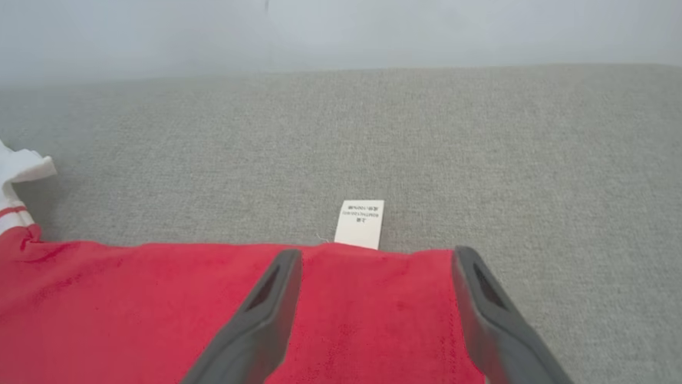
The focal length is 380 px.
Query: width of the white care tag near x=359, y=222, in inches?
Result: approximately 1.1 in
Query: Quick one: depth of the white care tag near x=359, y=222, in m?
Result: approximately 0.232 m
